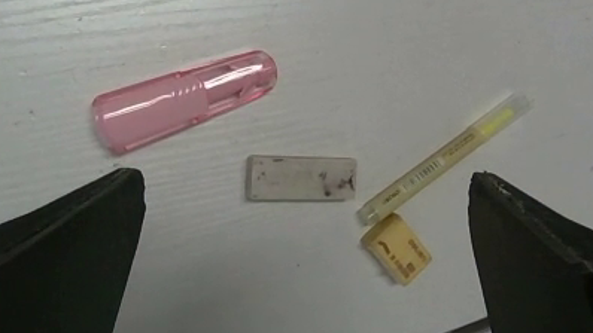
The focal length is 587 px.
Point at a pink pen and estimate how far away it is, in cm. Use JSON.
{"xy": [183, 100], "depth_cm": 26.1}
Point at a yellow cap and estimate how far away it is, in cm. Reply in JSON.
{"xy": [397, 247], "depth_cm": 30.4}
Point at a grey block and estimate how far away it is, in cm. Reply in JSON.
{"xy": [301, 178], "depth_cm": 28.5}
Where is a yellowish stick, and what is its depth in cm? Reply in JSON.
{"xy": [443, 158], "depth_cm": 31.8}
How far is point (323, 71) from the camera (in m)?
0.298
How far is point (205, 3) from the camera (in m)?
0.275
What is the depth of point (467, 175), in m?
0.332
